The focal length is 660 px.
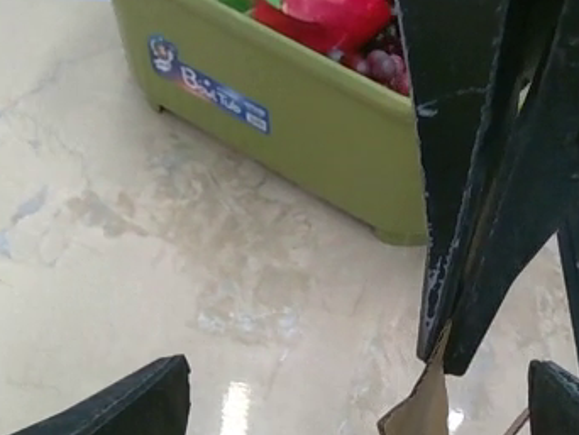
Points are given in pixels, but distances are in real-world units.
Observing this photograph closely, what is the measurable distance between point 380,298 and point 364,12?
25.6cm

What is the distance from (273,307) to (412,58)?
404mm

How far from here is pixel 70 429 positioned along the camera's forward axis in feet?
0.34

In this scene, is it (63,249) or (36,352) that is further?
(63,249)

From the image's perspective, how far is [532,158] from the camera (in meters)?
0.12

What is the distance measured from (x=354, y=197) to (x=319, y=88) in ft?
0.35

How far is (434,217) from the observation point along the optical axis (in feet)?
0.46

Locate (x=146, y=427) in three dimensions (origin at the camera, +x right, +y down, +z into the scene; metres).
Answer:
(-0.026, 0.039, 0.124)

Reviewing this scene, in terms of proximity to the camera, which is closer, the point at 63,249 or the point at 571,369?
the point at 571,369

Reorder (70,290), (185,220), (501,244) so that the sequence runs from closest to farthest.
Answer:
(501,244) < (70,290) < (185,220)

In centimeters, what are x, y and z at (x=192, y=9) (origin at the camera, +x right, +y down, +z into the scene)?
(-6.4, -14.0, 47.3)

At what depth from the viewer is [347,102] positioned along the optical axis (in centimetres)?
44.3

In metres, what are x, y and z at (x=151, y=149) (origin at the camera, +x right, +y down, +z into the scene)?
(-0.118, -0.058, 0.609)

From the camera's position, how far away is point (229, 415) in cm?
45.2

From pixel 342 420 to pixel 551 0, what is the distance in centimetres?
39.1

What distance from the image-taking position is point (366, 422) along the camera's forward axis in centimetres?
44.8

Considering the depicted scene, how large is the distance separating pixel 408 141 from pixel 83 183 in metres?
0.29

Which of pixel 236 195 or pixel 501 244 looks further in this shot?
pixel 236 195

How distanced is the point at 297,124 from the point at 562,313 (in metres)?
0.26

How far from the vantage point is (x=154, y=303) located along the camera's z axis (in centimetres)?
50.8

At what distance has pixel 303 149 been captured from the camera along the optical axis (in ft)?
1.70

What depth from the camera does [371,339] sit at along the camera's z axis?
0.49 meters

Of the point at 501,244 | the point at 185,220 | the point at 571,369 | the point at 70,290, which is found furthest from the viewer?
the point at 185,220
